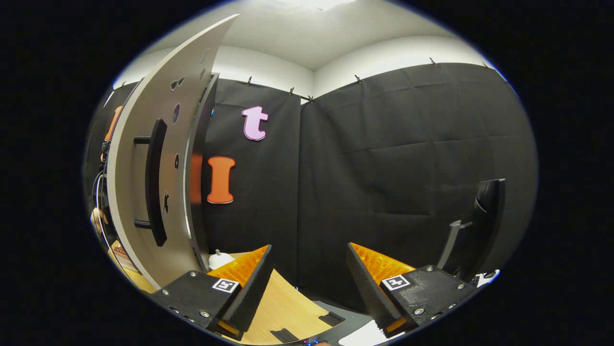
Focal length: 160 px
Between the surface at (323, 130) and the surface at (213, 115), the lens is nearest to the surface at (213, 115).
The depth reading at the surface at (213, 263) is 437 mm.
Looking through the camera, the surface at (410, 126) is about 599 mm away.
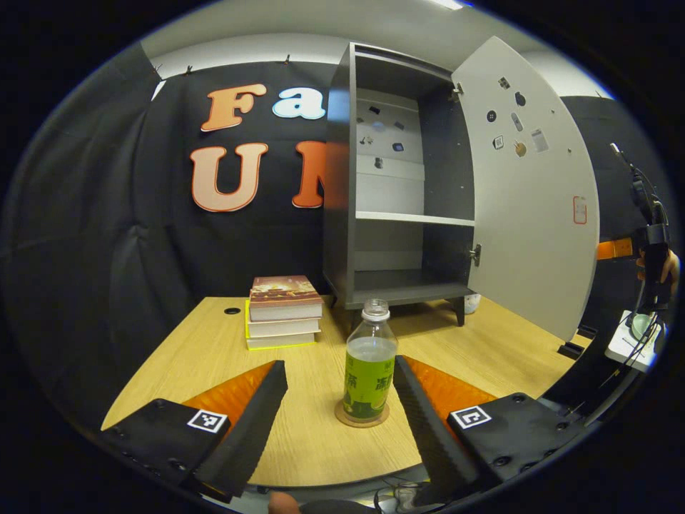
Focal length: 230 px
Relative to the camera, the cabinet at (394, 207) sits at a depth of 755 mm.
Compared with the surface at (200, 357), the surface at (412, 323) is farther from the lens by 208 mm.
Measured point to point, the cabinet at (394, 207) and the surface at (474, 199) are 290 mm apart.
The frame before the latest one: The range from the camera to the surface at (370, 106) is 800 mm.
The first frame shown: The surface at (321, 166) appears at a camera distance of 1060 mm.
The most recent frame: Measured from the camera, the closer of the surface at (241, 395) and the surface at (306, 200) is the surface at (241, 395).
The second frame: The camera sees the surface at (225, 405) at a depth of 78 mm.
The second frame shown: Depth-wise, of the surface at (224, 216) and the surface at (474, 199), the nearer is the surface at (474, 199).
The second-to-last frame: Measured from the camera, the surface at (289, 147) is 1166 mm away.
